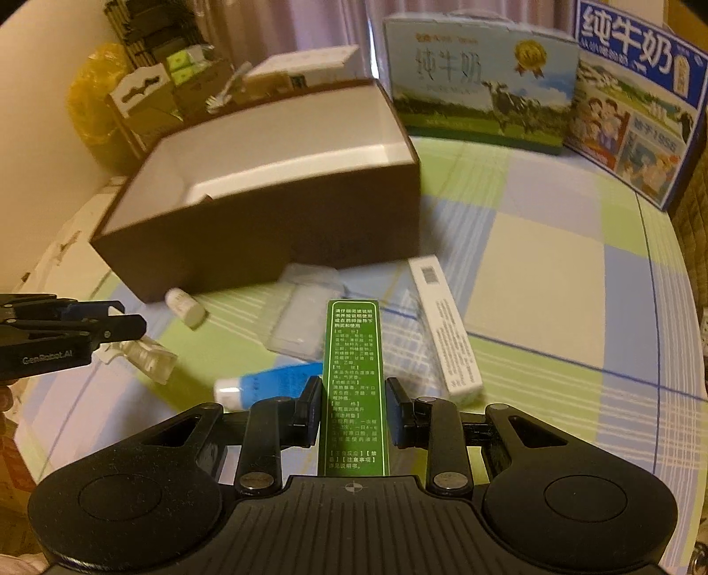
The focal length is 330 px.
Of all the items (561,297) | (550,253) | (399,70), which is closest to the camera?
(561,297)

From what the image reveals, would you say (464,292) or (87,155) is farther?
(87,155)

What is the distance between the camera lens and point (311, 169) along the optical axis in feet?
1.511

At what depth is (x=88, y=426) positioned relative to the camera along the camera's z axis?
26.8 cm

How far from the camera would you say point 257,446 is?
72 mm

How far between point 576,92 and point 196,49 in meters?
1.418

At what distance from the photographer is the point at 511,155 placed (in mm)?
428

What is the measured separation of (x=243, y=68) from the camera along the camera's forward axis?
0.943m

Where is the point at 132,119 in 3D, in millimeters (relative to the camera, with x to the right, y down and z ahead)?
(-817, -694, 878)

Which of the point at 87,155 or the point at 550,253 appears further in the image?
the point at 87,155

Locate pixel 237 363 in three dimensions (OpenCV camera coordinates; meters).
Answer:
(-0.110, 0.054, 0.300)

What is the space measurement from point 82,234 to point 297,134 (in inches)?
48.98

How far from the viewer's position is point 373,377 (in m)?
0.143

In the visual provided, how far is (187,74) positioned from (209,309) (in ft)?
4.371

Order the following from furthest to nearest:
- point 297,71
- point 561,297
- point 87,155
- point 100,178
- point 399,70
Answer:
point 100,178
point 87,155
point 297,71
point 399,70
point 561,297

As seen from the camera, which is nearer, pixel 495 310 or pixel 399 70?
pixel 495 310

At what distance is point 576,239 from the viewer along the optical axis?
1.065ft

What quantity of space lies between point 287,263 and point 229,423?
0.254 m

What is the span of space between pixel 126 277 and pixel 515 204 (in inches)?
18.81

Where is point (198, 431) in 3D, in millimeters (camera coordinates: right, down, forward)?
(-40, 32, 74)

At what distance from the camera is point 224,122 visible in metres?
0.409

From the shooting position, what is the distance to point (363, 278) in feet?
1.102

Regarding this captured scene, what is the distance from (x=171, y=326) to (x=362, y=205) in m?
0.249
